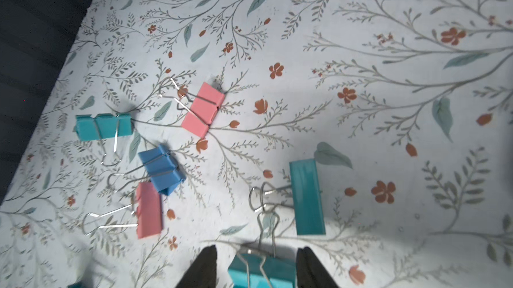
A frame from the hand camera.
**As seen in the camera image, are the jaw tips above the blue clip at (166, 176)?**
No.

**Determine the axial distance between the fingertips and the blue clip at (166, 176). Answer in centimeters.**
~10.1 cm.

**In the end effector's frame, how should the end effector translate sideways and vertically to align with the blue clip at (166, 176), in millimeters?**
95 mm left, 25 mm down.

